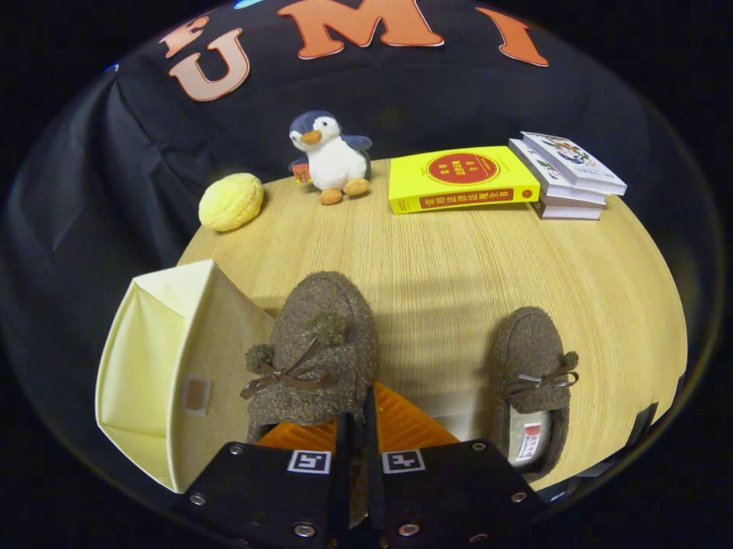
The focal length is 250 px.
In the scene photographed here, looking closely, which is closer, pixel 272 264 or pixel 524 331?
pixel 524 331

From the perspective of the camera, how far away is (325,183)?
1.541 feet

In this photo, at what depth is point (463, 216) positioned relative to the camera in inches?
15.54

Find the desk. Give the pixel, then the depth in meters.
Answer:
(439, 259), 0.355 meters

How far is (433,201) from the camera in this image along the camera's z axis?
39.4 cm

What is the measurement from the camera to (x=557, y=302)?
26.6 cm

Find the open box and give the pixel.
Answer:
[146,359]

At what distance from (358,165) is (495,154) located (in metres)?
0.282

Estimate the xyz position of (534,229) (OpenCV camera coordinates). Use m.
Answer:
(0.282, -0.090, 0.348)

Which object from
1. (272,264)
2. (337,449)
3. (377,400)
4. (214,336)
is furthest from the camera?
(272,264)

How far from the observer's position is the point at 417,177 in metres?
0.424

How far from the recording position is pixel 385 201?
1.516 ft

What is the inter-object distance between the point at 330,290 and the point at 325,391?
0.254 ft

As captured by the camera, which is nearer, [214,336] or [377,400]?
[377,400]

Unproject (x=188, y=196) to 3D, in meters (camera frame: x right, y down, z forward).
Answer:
(-0.730, -0.386, 0.803)

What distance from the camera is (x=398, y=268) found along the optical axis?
362 mm

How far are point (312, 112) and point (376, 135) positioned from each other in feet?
0.816

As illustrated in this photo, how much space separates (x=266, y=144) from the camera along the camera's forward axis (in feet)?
2.188

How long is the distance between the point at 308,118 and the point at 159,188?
770 millimetres
